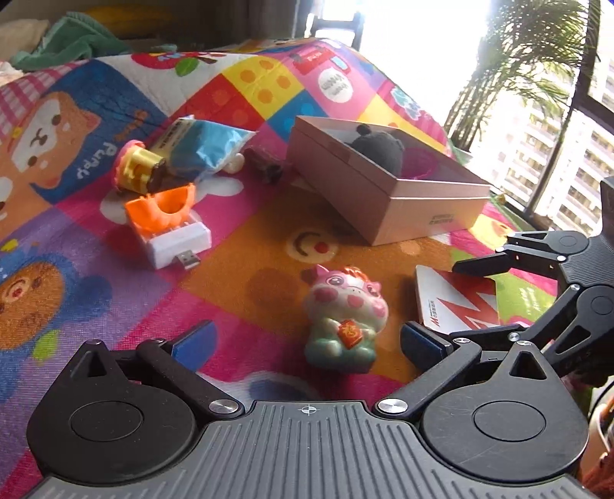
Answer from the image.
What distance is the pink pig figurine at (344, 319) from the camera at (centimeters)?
14.8cm
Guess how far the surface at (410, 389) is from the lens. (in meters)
0.066m
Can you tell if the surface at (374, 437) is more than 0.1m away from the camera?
no
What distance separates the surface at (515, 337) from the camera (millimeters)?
131mm
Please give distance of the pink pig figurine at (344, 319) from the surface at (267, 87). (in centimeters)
36.9cm
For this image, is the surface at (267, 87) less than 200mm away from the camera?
no
